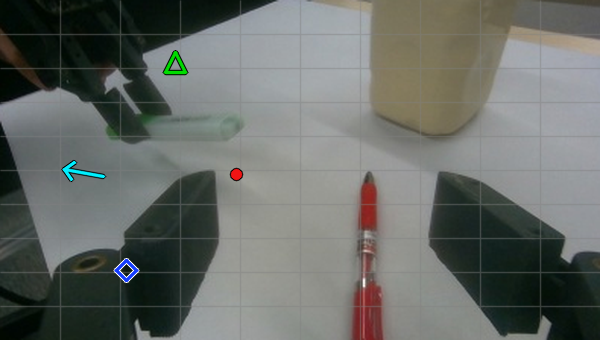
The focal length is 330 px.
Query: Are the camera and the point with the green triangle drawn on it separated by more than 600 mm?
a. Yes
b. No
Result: b
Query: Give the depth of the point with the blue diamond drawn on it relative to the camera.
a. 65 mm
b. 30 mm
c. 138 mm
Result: a
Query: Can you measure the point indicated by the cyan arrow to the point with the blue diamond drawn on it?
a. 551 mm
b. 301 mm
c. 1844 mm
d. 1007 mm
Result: b
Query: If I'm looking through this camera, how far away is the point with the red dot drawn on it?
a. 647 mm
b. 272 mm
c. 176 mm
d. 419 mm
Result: b
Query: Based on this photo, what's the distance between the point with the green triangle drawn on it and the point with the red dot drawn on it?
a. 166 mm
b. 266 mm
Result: b
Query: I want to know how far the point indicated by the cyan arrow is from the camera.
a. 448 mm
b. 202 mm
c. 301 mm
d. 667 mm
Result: c
